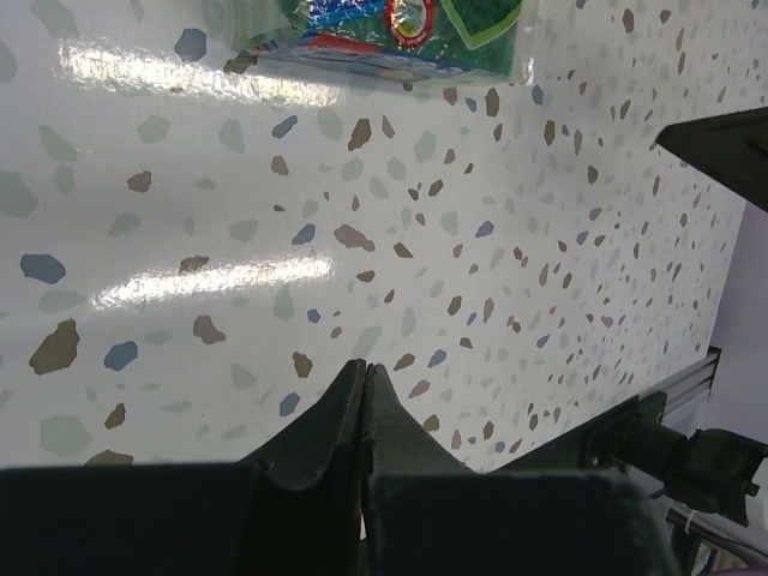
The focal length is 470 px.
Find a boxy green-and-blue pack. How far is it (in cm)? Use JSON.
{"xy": [403, 41], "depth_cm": 19.3}
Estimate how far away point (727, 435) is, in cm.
50.8
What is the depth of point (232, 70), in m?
0.216
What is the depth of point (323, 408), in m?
0.102
